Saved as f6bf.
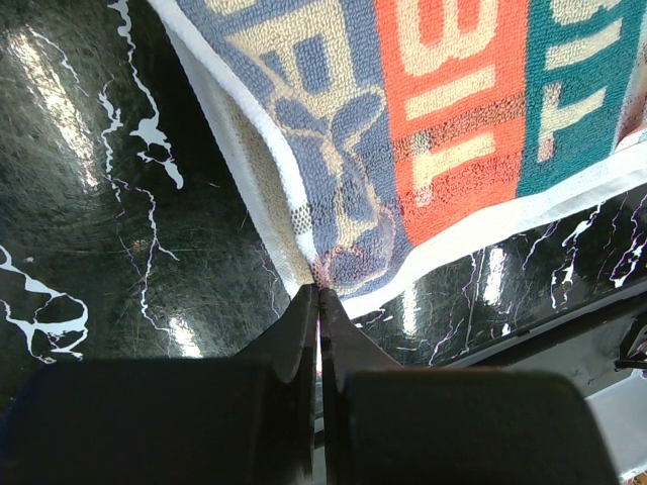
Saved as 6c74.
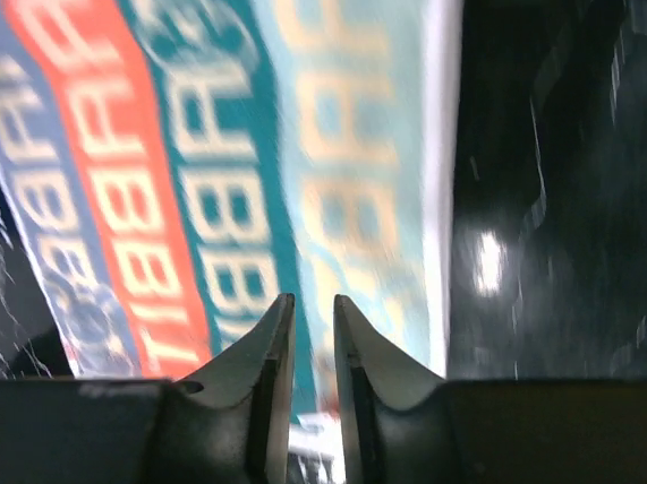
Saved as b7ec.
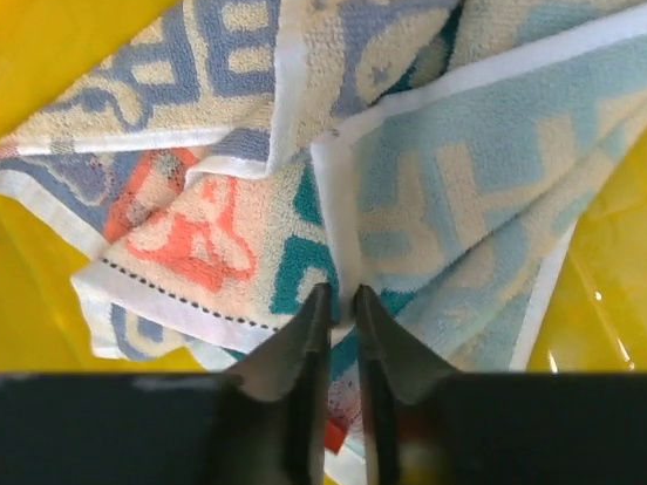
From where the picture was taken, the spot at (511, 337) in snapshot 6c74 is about 19.3 centimeters away.
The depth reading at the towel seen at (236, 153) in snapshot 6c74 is 19.6 centimeters.
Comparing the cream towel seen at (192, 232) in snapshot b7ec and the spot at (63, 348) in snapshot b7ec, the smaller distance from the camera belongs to the cream towel seen at (192, 232) in snapshot b7ec.
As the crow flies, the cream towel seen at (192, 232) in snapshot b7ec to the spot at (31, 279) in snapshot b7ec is 10.1 centimeters.
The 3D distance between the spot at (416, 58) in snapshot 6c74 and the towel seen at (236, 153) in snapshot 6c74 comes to 8.5 centimeters.
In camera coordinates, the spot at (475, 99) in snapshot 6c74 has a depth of 16.0 centimeters.
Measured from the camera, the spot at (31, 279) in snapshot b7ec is 22.2 centimeters away.
